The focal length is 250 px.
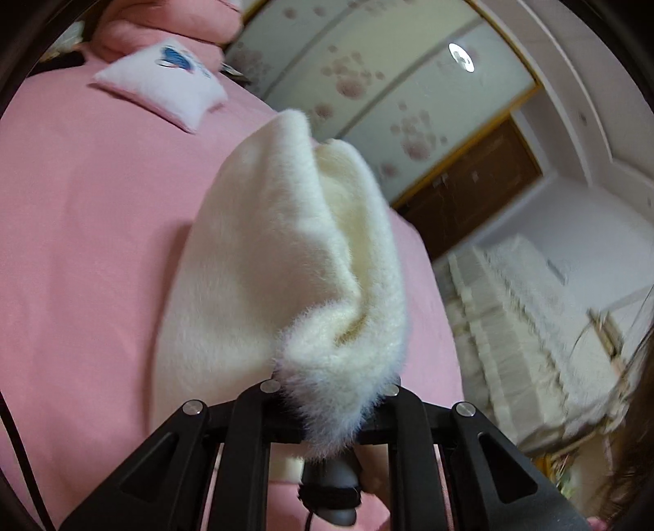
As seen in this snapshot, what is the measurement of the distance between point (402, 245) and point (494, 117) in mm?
1563

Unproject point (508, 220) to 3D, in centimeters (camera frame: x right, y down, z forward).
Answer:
(197.7, -60.3, 219.2)

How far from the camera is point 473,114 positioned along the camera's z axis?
1.43 meters

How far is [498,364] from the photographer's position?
1.01m

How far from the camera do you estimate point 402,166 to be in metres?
1.81

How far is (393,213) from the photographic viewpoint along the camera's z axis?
1343mm

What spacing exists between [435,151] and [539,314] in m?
1.41

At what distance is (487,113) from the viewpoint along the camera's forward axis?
1.39 meters

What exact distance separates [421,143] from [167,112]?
1787mm

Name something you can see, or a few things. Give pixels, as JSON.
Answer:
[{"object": "bed sheet", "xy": [82, 244]}, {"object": "cream garment", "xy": [294, 253]}, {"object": "small pink-white pillow", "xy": [163, 82]}, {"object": "folded pink quilt", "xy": [171, 20]}]

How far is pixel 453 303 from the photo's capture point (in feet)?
5.06

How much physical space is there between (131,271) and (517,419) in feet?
4.45

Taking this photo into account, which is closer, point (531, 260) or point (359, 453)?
point (359, 453)

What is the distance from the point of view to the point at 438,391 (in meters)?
0.54

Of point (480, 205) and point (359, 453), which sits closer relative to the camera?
point (359, 453)

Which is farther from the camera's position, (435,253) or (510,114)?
(435,253)

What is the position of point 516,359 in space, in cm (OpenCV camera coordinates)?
(94.5, 41.8, 95.1)

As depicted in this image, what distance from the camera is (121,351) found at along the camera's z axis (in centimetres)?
17.7
